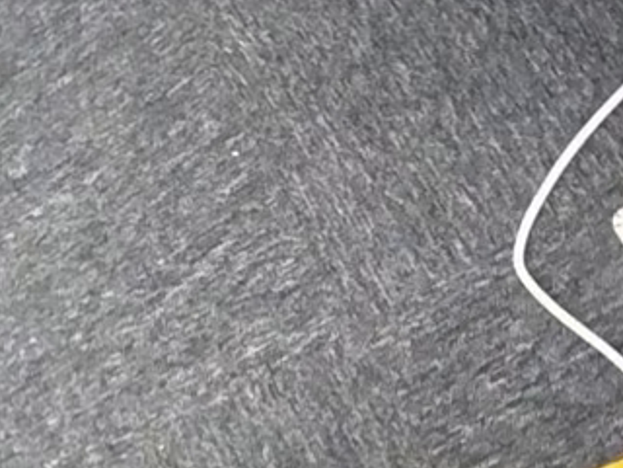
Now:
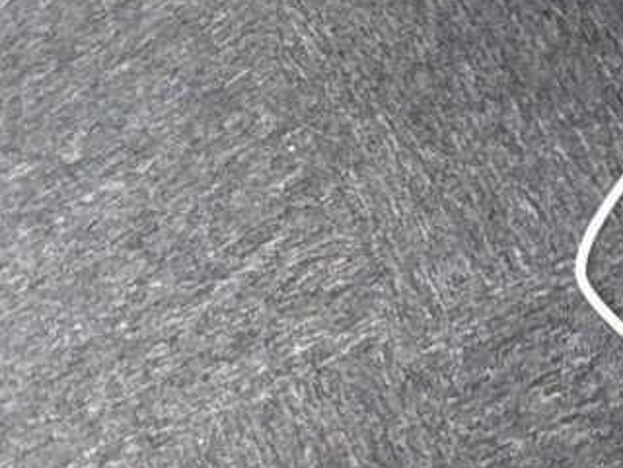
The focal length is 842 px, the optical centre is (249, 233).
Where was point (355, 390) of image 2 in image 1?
[309, 388]
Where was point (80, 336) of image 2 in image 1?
[36, 350]
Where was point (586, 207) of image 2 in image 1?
[522, 198]
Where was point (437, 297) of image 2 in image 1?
[383, 292]
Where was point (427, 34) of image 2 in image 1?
[361, 35]
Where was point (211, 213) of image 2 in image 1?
[159, 221]
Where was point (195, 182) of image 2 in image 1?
[142, 191]
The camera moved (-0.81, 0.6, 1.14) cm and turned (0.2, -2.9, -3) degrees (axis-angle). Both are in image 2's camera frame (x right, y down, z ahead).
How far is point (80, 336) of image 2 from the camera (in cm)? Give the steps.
Match in image 1: (36, 350)
Lens distortion: small
With the camera's turn undone = (36, 350) rotated by (-0.2, 2.9, 3) degrees = (75, 342)
Disparity in y = 342 - 336 = 6 px, too small to triangulate
Estimated depth ~ 76.9 cm
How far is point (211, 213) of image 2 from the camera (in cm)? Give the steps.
Match in image 1: (159, 221)
Lens distortion: small
With the camera's turn undone = (159, 221) rotated by (-0.2, 2.9, 3) degrees = (203, 220)
Disparity in x = 203 - 211 = -8 px, too small to triangulate
Estimated depth ~ 74.0 cm
